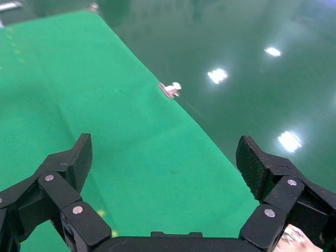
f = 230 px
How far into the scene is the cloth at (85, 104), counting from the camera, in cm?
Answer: Maybe 71.0cm.
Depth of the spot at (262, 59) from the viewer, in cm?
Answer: 86.0cm, roughly.
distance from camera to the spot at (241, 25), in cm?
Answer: 98.6cm from the camera.
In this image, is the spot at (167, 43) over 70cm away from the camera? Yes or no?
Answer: Yes
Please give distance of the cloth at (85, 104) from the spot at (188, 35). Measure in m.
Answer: Estimated: 0.510m.
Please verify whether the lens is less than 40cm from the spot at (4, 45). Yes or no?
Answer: No
